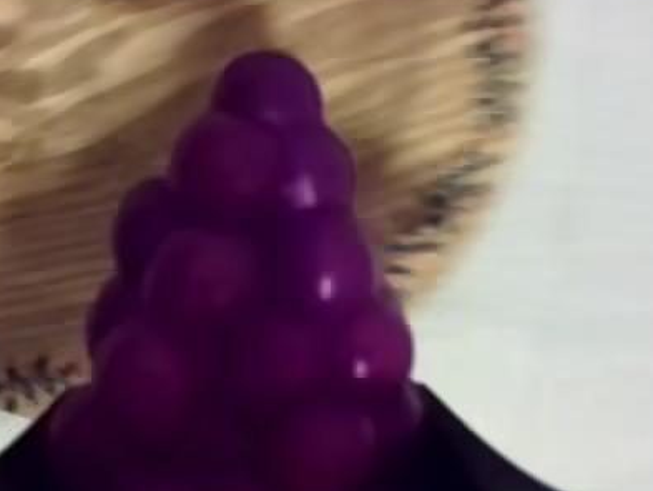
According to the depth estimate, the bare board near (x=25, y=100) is 20.2 centimetres from the camera.
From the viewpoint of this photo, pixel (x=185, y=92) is 21.7 centimetres away.
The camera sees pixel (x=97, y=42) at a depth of 20.4 centimetres.
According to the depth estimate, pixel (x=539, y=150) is 26.3 centimetres from the camera.
